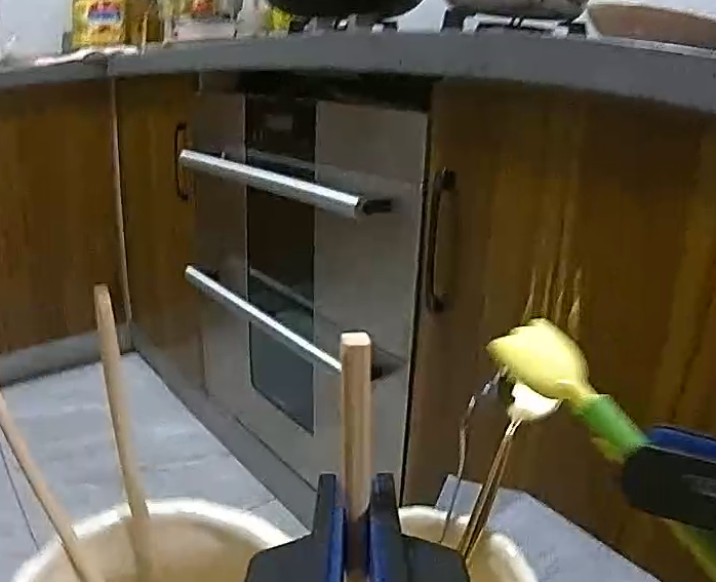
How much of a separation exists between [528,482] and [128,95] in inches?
46.50

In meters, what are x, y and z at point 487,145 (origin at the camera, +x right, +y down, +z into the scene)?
(0.121, -0.138, 0.576)

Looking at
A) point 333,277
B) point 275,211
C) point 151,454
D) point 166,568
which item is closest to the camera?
point 166,568

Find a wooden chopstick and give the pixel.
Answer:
(355, 450)

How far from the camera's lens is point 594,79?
1.449 feet

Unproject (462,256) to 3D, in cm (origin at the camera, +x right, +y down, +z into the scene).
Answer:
(10.4, -3.6, 62.9)

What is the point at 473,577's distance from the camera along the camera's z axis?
0.695 feet

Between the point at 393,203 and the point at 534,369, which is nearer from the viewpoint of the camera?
the point at 534,369

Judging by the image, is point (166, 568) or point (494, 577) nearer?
point (166, 568)

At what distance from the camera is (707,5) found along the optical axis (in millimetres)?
833

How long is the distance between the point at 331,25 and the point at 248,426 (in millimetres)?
764

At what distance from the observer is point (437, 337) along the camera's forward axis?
68.1 cm

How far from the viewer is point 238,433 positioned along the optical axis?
1.183m

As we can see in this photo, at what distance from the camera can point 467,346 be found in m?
0.648

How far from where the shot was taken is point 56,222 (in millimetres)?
1407

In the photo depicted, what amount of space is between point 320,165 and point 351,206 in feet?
0.445

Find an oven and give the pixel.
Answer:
(296, 244)

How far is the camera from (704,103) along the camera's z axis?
0.375m

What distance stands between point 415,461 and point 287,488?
1.288ft

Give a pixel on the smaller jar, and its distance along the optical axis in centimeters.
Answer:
(513, 570), 20.1 centimeters
